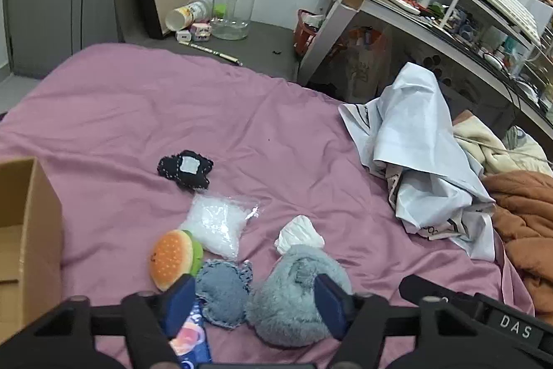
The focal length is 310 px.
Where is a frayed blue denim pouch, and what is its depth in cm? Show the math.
Position in the image: (223, 294)
Edge pixels: (220, 327), (225, 260)
Size in the image = √((225 − 220)² + (327 − 260)²) = 67 px
Real size ≈ 6.2 cm
Distance = focal length × real size / size in the image = 310 × 6.2 / 67 = 28.7 cm
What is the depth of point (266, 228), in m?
0.337
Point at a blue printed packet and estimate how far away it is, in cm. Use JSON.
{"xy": [191, 339], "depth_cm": 23.5}
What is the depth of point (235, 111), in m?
0.483
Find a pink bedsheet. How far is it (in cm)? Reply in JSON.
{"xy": [184, 104], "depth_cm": 46.6}
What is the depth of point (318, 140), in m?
0.481
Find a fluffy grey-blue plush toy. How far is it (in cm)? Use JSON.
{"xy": [292, 299], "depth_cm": 23.8}
